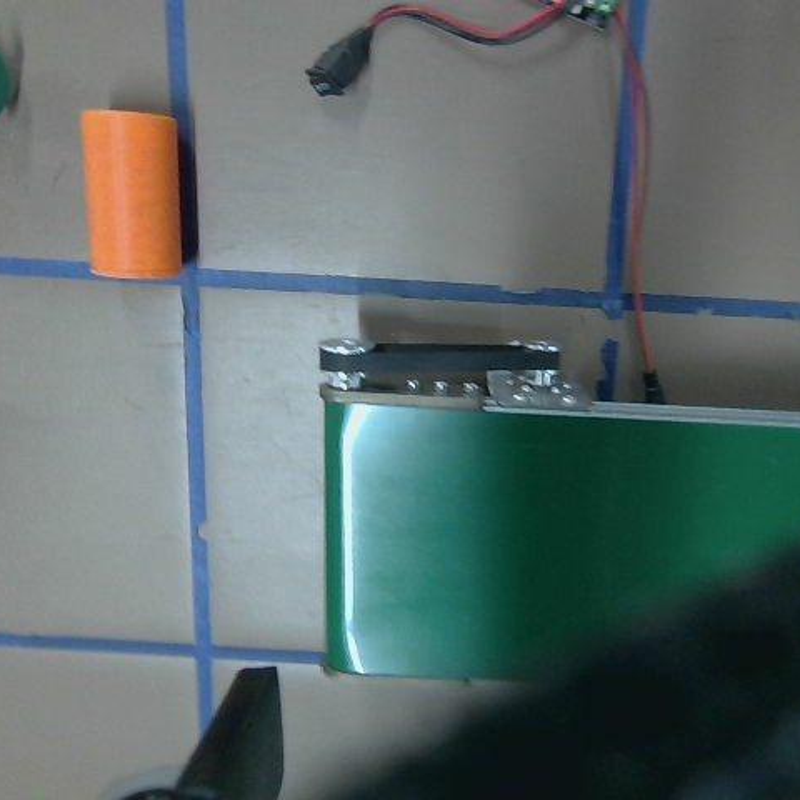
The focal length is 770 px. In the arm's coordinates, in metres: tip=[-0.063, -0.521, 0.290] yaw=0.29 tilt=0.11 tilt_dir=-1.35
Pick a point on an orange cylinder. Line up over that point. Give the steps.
Orange cylinder: at (129, 145)
Going straight down, the gripper lands at: (480, 418)
Gap right in the image ≈ -0.174 m
Gap up in the image ≈ 0.135 m
Image right, in the arm's axes = (cos(yaw), sin(yaw)) = (cos(0.29), sin(0.29)) = (0.958, 0.286)
Image up, in the arm's axes = (-sin(yaw), cos(yaw)) = (-0.286, 0.958)
Move = gap right · image right + gap up · image up = -0.174 · (0.958, 0.286) + 0.135 · (-0.286, 0.958) = (-0.205, 0.080) m
New position = tip + move = (-0.063, -0.521) + (-0.205, 0.080) = (-0.268, -0.441) m
Length of the move = √((-0.205)² + 0.080²) = 0.220 m
Lined up before moving (within 0.02 m)? 0.220 ≥ 0.02, so no
